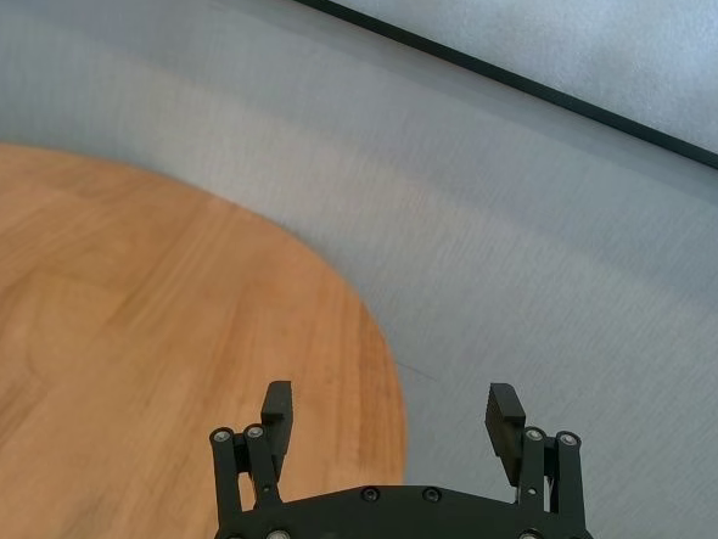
Tell me how far into the scene the spot at (189, 499) sits, measured from the camera. I need it in mm. Use a full sentence. Answer: Measured from the camera, the spot at (189, 499) is 260 mm away.
Which object, the spot at (662, 113) or the spot at (390, 512), has more distance to the camera? Use a full sentence. Answer: Comparing the spot at (662, 113) with the spot at (390, 512), the object at greater depth is the spot at (662, 113).
I'm trying to figure out if the spot at (287, 351) or the spot at (482, 479) is closer to the camera. Which? Use a full sentence. Answer: Between the spot at (287, 351) and the spot at (482, 479), the one closer to the camera is the spot at (287, 351).
Tell which is farther away: the spot at (587, 437) or the spot at (298, 419). Use a full sentence. Answer: Of the spot at (587, 437) and the spot at (298, 419), the one farther from the camera is the spot at (587, 437).
Taking depth into account, what's the distance between the spot at (390, 512) and the spot at (298, 419)? I need it in mm. Use a full sentence. Answer: The estimated distance from the spot at (298, 419) to the spot at (390, 512) is 239 mm.
How distant is the spot at (189, 499) from the spot at (287, 351)? I need it in mm. Use a full sentence. Answer: The distance of the spot at (287, 351) from the spot at (189, 499) is about 149 mm.
